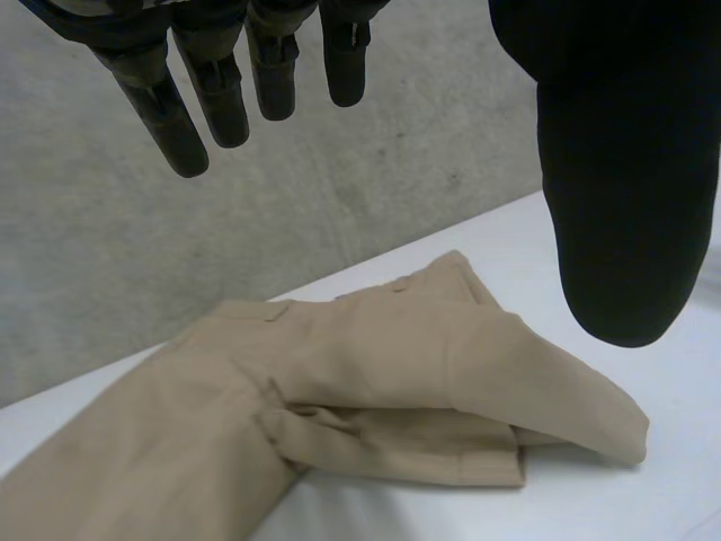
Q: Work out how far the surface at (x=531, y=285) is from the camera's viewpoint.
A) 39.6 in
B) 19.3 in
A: B
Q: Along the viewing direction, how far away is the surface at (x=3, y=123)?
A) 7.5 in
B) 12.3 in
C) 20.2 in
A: C
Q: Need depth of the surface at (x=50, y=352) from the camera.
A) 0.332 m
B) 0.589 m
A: B
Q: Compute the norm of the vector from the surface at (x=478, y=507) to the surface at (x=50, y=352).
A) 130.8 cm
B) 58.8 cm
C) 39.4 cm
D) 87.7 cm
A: B
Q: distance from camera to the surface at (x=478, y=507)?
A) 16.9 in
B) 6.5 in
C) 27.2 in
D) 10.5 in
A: D
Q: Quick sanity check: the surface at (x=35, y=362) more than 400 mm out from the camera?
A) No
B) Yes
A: B
